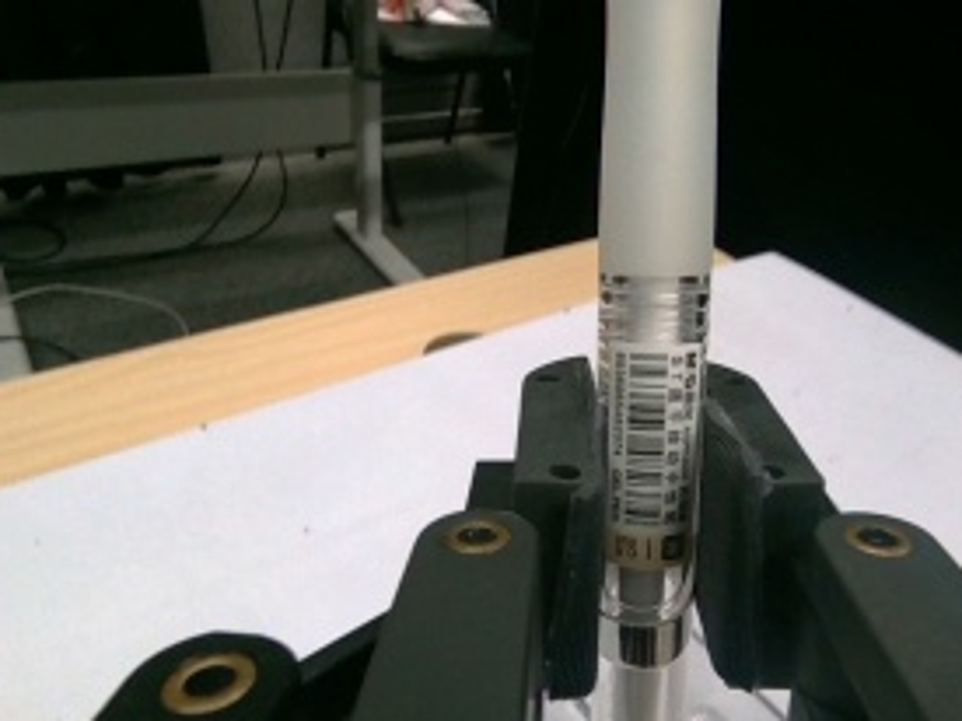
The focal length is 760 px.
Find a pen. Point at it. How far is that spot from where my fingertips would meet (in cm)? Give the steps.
Where the fingertips would meet: at (648, 434), depth ≈ 11.2 cm
Pen: at (652, 351), depth ≈ 9.6 cm
Forward = object depth - fingertip depth = 9.6 - 11.2 = -1.6 cm
Right of the fingertips ≈ -0.1 cm
Down from the fingertips ≈ -1.1 cm
Total distance = √(forward² + right² + down²) = √((-1.6)² + (-0.1)² + (-1.1)²) = 1.9 cm
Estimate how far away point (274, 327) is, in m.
0.420
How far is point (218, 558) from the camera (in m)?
0.273
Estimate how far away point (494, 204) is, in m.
2.028
